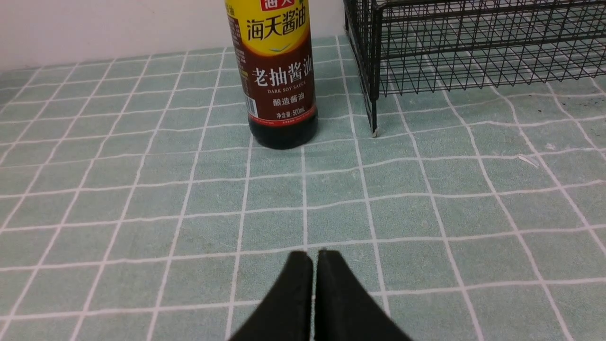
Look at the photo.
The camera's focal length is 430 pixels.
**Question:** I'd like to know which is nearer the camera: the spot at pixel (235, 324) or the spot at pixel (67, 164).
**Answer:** The spot at pixel (235, 324)

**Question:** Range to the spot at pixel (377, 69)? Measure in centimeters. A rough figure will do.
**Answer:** 34cm

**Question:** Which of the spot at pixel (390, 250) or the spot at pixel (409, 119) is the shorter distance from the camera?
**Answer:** The spot at pixel (390, 250)

